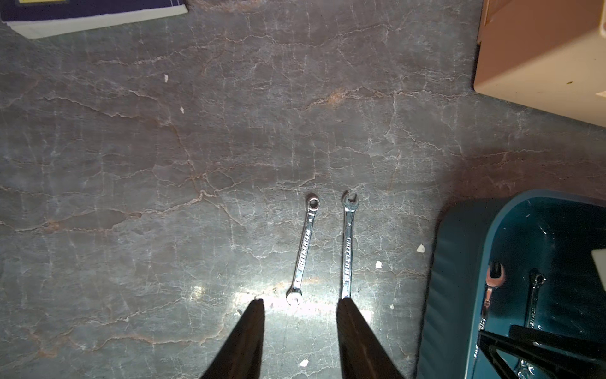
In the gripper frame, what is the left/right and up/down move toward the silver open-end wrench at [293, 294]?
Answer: left by 0.7 cm, down by 9.1 cm
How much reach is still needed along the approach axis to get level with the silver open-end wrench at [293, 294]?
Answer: 7.8 cm
